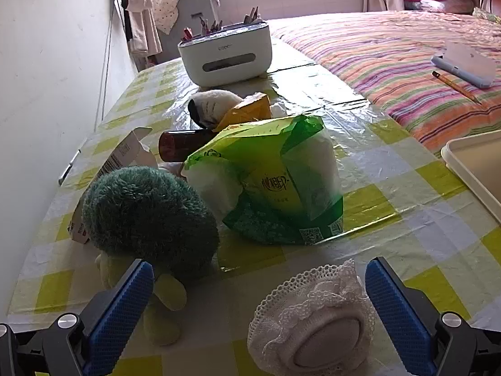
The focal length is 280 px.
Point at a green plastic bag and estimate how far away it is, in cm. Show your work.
Location: (268, 178)
Endpoints: (253, 122), (270, 243)
Size in pixels = √((270 - 253)² + (243 - 122)²) = 122 px
Actual size ≈ 10.3 cm
Distance from the camera = focal length · actual size / size in pixels = 280 · 10.3 / 122 = 23.6 cm
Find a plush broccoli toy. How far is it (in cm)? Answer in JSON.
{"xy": [144, 212], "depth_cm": 15.9}
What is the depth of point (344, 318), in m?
0.13
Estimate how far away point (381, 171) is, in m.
0.29
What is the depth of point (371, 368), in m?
0.14
